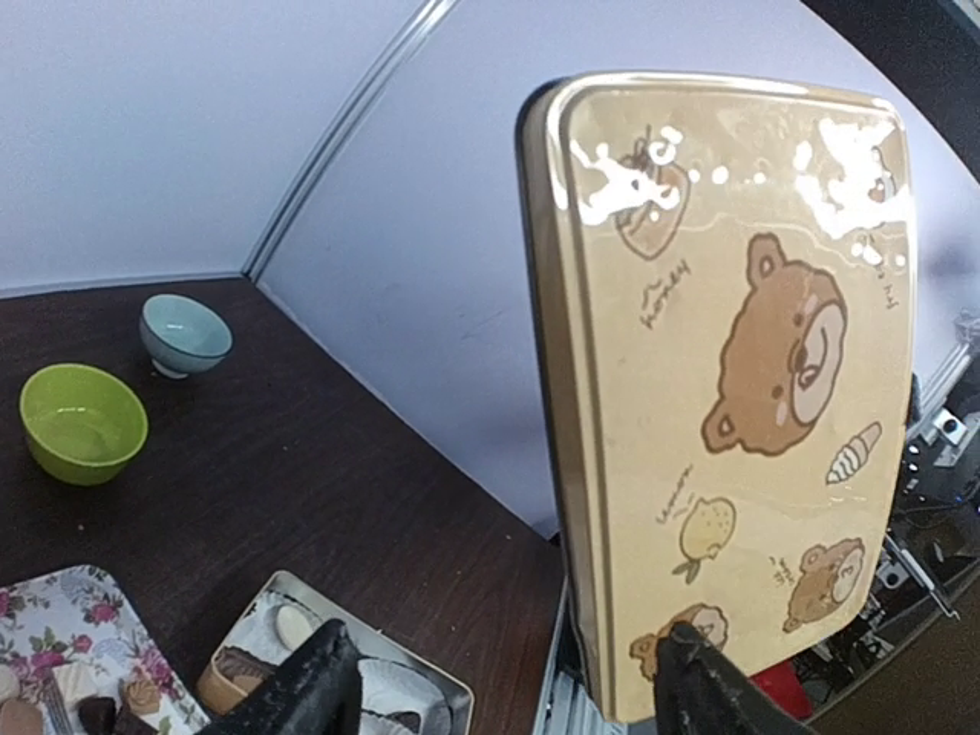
[request] Which way sideways should the green bowl at [86, 424] move so that it sits halfway across the photo horizontally?
[A] right
[B] left
[reply] [A]
[request] which way vertically in the image should the gripper go to back away from the floral tray at [103, 642], down or up?
[A] up
[B] down
[reply] [A]
[request] Relative to the floral tray at [103, 642], is the gripper positioned on the left or the right in this image?
[A] left
[B] right
[reply] [B]
[request] Looking from the green bowl at [86, 424] in the image, is the floral tray at [103, 642] up or down?
[A] down
[B] up
[reply] [A]
